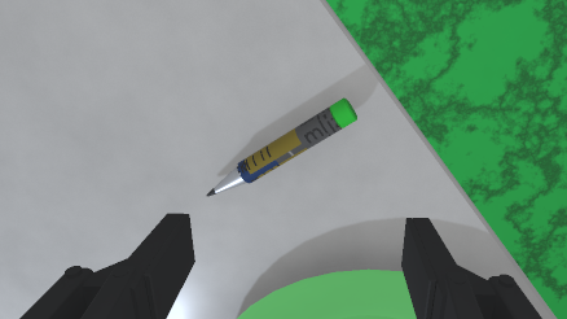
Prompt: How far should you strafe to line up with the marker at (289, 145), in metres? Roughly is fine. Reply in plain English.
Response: The left/right displacement of the marker at (289, 145) relative to the tool tip is 0.01 m to the left.

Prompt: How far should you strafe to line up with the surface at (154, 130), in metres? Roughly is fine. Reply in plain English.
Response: Relative to the jaws, the side-to-side position of the surface at (154, 130) is 0.10 m to the left.

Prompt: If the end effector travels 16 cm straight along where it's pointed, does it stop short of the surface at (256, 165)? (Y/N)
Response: N

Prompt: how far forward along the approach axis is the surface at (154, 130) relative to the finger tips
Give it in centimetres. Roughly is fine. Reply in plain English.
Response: The forward offset of the surface at (154, 130) from the gripper's fingertips along the approach axis is 10 cm.

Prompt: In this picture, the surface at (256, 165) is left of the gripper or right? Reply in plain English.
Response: Compared with the jaws, the surface at (256, 165) is off to the left.

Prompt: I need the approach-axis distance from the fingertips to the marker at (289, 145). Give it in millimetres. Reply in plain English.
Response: In the pointing direction, the distance still to close between the jaws and the marker at (289, 145) is 81 mm.

